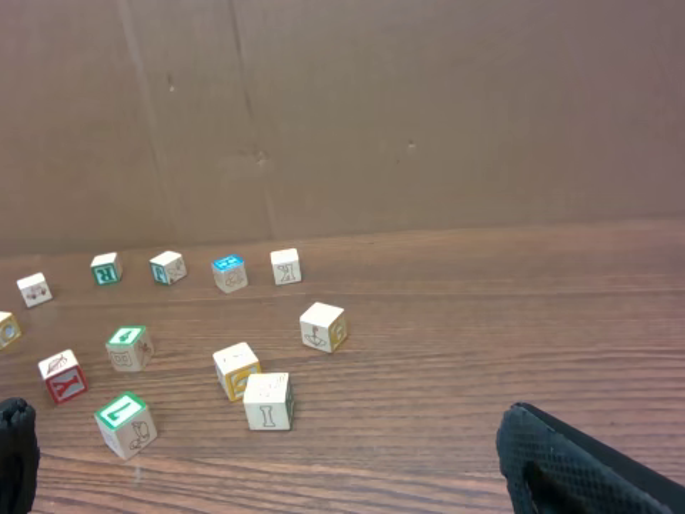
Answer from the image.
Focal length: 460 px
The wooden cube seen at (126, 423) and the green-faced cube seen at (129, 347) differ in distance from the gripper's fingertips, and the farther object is the green-faced cube.
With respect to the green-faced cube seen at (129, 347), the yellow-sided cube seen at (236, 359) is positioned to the right in the frame.
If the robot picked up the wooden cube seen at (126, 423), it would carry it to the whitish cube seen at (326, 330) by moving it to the right in the frame.
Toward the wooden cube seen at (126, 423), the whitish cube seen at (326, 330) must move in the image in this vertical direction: down.
